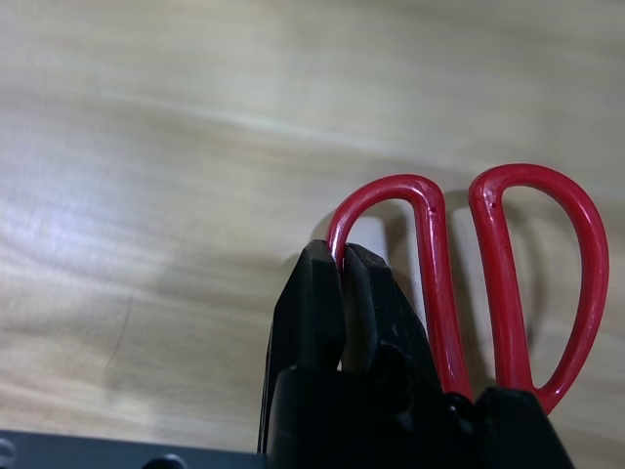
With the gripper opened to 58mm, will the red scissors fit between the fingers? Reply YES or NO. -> YES.
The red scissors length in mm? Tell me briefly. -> Around 73mm, longest side.
